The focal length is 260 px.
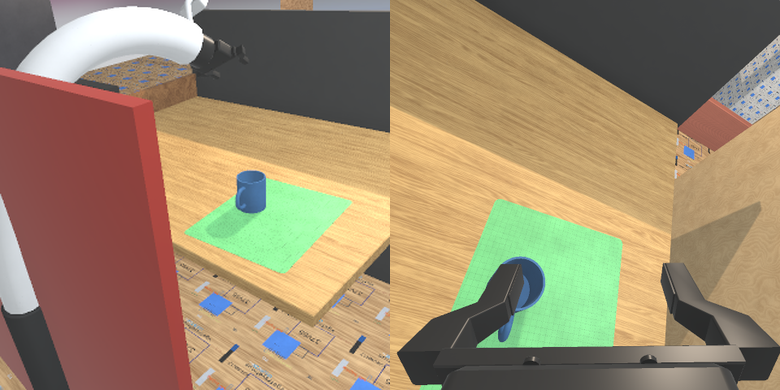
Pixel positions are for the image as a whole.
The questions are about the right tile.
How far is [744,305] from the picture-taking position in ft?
1.950

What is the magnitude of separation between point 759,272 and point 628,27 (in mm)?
671

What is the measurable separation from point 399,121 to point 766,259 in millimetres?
803

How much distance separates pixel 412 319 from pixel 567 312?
0.731 ft

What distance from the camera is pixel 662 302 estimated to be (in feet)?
1.784

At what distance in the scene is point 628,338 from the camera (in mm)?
482

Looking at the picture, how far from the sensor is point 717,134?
1.873m

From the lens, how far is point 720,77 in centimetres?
70.0

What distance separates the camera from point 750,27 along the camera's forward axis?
592 millimetres

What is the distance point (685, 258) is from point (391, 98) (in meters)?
0.851

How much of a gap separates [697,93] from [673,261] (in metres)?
0.542

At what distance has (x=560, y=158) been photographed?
0.595 metres

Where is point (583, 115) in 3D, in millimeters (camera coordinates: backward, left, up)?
(-685, 3, 205)

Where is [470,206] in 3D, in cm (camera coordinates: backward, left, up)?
(-47.1, 19.7, -2.0)

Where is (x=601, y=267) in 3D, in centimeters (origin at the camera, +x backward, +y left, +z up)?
(-52.2, -3.4, -14.2)

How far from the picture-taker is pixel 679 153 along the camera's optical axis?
181.7cm

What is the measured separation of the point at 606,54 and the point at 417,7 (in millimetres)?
449

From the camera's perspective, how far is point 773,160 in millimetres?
686
